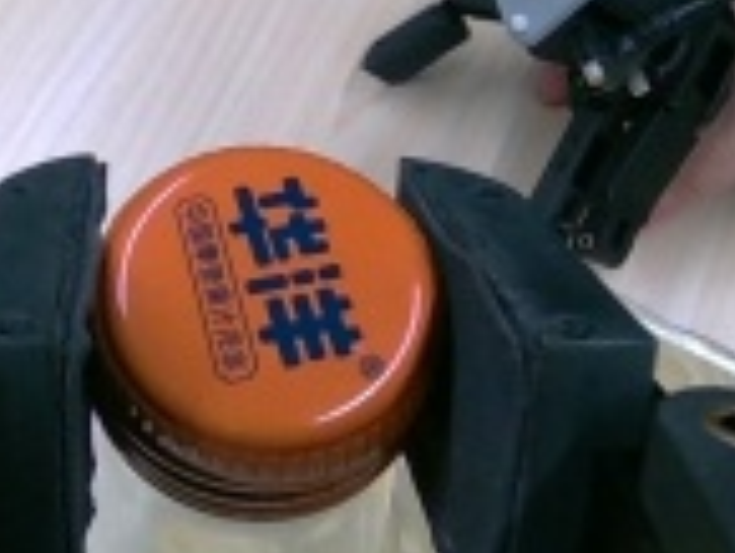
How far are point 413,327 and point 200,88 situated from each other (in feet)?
1.258

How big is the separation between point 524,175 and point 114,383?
383mm

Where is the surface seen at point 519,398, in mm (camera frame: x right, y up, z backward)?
(10, -8, -81)

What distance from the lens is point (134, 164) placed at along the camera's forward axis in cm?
43.9

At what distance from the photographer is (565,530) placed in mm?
85

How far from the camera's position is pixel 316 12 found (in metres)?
0.481

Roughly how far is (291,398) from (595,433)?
0.85 inches

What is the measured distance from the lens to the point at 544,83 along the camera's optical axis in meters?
0.453

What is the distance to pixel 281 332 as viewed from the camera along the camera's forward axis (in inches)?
3.46

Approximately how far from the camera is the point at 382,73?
0.455m

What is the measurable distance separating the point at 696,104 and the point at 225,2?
0.205 metres

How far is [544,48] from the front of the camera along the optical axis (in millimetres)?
354

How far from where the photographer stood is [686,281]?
44.1 centimetres

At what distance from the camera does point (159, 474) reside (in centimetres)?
8.9

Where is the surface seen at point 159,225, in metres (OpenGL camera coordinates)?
(-0.018, 0.004, -0.091)

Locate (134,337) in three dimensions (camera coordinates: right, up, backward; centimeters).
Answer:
(-1.8, -0.5, -8.6)
